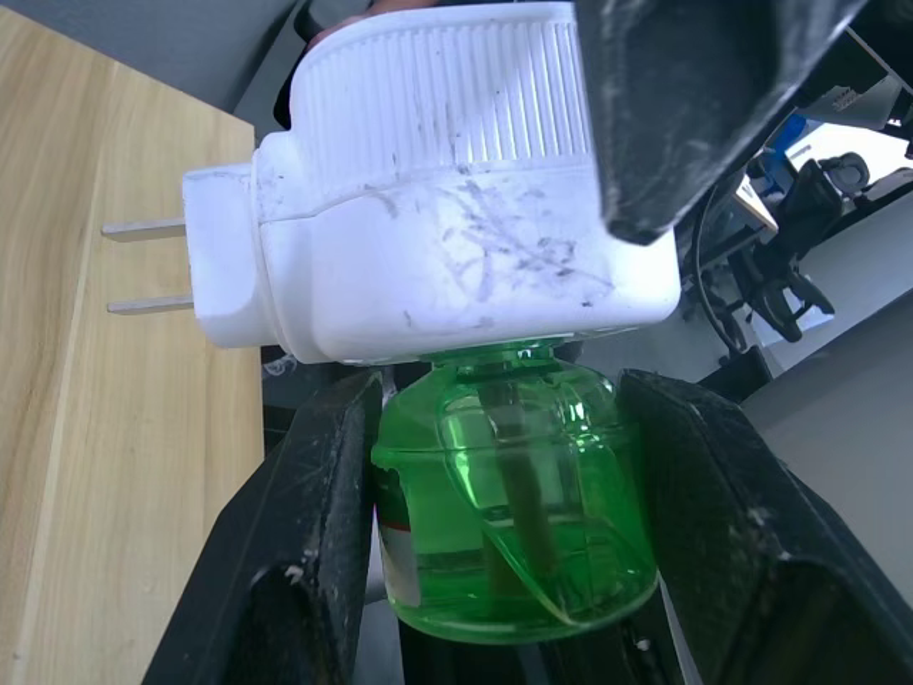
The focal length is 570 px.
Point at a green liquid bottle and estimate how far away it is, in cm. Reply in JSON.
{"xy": [512, 518], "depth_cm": 7.5}
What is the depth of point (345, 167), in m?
0.077
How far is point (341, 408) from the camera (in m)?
0.076
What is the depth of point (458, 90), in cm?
7.5
